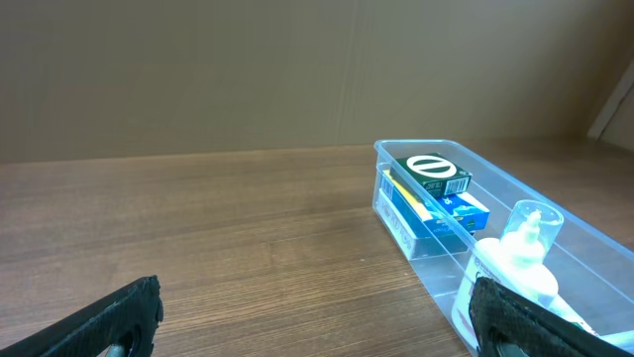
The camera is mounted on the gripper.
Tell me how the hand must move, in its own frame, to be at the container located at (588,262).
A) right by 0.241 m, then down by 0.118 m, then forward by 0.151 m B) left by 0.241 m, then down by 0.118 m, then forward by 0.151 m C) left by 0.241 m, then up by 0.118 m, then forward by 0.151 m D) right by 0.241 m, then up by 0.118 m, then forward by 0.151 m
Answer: A)
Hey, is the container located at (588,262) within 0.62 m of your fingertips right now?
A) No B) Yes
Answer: B)
